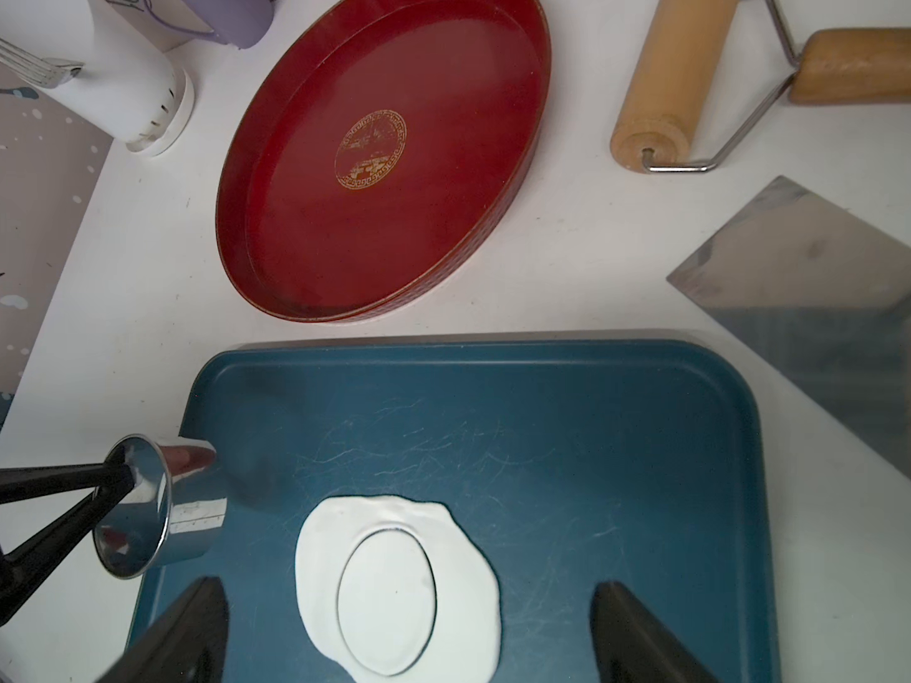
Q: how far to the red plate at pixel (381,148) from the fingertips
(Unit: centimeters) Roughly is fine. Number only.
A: 33
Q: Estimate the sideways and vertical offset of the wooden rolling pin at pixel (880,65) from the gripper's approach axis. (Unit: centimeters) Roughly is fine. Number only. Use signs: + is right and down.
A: 20, -11
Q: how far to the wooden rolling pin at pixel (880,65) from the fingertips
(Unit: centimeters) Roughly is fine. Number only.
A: 28
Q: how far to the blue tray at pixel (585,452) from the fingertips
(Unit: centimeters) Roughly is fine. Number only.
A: 14
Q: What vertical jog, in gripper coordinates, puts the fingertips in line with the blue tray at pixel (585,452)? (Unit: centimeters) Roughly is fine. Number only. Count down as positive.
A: 5
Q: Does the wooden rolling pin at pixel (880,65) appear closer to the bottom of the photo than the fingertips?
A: no
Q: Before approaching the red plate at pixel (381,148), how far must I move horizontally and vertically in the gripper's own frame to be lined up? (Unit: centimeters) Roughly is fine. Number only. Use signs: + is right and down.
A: -4, -8
